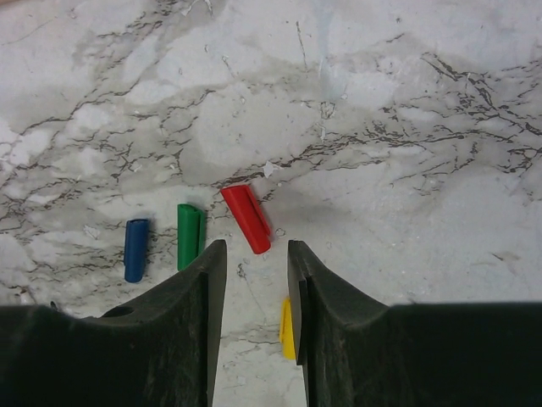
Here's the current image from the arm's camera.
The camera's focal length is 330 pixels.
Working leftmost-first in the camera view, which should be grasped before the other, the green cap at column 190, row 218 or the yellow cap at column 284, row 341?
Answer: the green cap
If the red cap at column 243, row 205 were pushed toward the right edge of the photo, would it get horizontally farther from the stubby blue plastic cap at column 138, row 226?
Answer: yes
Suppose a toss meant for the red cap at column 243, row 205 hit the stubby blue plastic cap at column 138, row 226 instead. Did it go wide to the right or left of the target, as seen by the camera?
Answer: left
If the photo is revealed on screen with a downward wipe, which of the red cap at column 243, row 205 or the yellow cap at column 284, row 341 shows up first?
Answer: the red cap
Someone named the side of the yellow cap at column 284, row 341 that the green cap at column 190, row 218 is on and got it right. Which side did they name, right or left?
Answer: left
